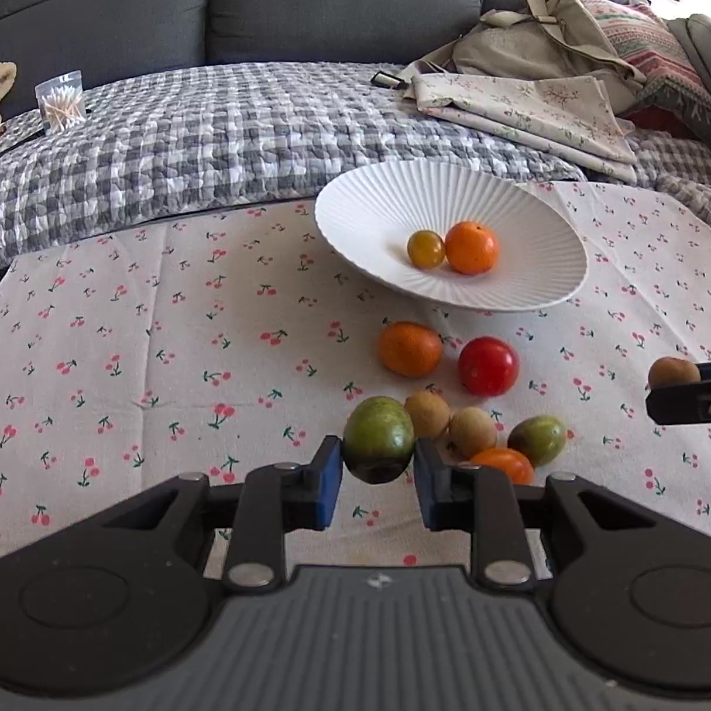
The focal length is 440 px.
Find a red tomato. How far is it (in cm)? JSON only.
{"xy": [490, 366], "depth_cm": 24.8}
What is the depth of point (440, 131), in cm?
44.8
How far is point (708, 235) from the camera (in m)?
0.409
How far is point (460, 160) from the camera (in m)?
0.435
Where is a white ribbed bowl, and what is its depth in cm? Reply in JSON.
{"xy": [370, 210], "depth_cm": 35.4}
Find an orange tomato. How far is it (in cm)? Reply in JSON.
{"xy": [470, 241], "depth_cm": 31.6}
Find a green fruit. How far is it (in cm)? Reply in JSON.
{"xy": [538, 437], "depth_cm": 21.7}
